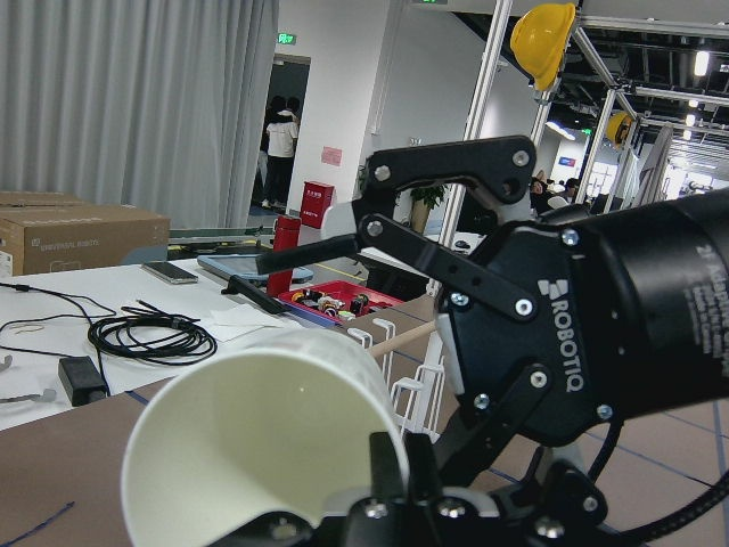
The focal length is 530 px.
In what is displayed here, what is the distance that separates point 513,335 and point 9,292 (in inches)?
48.45

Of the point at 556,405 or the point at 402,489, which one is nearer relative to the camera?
the point at 402,489

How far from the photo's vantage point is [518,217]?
19.2 cm

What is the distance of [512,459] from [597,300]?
62.8 cm

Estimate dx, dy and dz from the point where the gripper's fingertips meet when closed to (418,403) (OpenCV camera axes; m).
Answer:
(0.054, 0.108, 0.521)

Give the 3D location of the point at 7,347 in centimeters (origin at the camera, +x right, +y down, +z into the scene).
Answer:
(-61.2, 12.1, 89.5)

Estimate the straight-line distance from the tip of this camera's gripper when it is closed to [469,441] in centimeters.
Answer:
3.4

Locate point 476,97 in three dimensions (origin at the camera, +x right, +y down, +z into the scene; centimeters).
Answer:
(27.7, -45.2, 134.0)

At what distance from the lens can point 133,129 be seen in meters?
3.770

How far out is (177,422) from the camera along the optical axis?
0.578 ft

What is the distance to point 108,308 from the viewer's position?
3.733 feet

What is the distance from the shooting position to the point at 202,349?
3.404 feet

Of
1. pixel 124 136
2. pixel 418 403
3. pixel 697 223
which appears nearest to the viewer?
pixel 697 223

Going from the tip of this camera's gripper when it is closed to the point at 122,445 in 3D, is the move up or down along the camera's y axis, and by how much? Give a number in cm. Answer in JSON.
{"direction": "down", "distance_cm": 13.3}

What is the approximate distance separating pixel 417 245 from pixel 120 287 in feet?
4.072

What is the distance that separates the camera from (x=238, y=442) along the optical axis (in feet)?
0.659

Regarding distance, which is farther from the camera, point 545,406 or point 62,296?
point 62,296

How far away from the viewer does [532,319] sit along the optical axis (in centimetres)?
18.2

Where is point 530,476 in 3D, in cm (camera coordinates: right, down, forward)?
(6.1, 7.6, 19.9)

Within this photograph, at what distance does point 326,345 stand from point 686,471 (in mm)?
847

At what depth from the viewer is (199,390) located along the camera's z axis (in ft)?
0.588

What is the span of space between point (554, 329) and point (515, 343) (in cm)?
1.4

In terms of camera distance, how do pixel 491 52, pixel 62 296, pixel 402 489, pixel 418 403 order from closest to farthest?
1. pixel 402 489
2. pixel 418 403
3. pixel 62 296
4. pixel 491 52

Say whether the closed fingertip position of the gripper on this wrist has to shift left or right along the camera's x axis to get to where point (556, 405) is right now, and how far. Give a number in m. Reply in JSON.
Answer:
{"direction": "right", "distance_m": 0.054}

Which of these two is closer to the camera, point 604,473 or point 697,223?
point 697,223

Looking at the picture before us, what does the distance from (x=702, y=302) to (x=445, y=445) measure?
9.7 centimetres

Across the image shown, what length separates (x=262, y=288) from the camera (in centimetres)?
146.2
